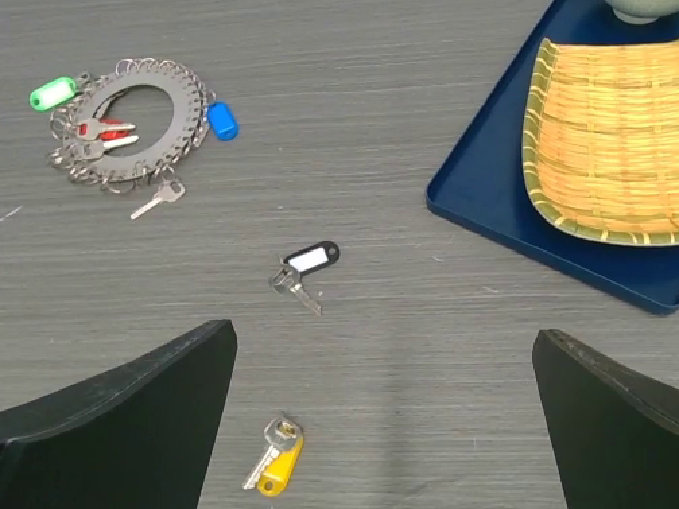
The left/right displacement of the thin silver key at x=287, y=279 relative to the tool tip is 7.9 cm to the left.
Along the tool axis, the thin silver key at x=287, y=279 sits beyond the tool tip by 18.5 cm.
From the end effector fingertips to the white label at x=317, y=256 it is 28.3 cm.
